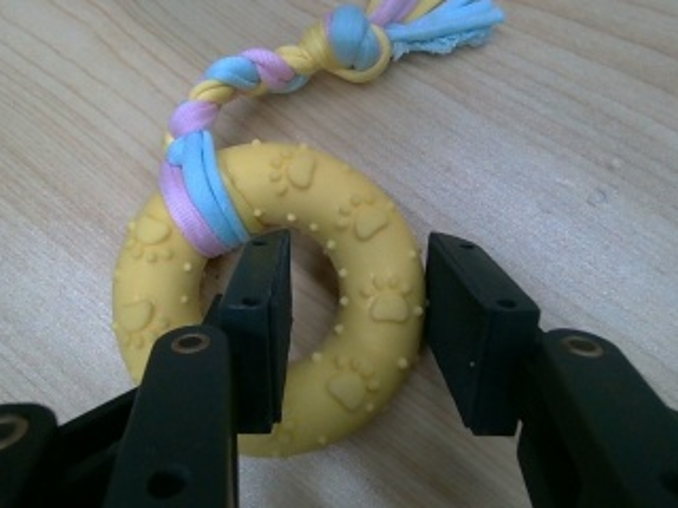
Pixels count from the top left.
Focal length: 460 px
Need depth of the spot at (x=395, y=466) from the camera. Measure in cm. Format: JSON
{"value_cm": 10.8}
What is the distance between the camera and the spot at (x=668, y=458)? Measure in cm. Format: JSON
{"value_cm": 5.0}
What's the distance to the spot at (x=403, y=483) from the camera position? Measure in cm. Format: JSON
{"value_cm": 10.7}
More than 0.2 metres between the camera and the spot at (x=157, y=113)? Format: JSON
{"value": false}
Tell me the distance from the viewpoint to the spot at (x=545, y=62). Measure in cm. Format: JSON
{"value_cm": 12.3}
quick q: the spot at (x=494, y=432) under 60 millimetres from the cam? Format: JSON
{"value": false}
